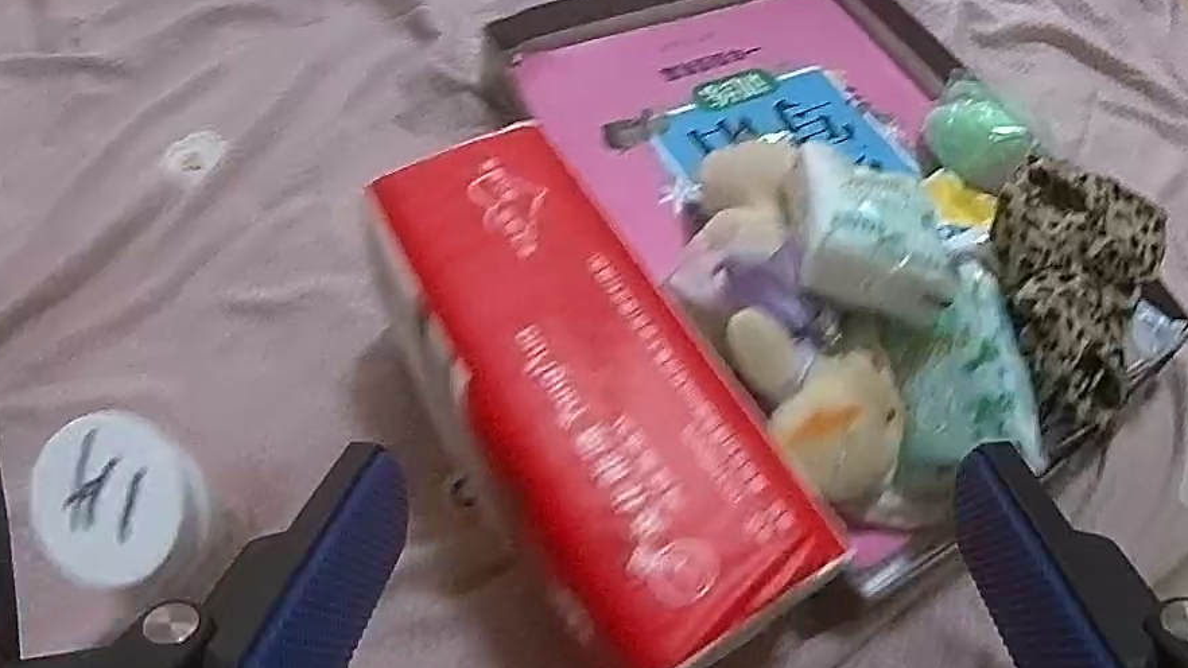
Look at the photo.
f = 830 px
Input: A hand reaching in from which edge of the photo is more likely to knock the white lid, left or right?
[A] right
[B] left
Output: B
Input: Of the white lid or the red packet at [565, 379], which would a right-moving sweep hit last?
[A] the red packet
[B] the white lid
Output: A
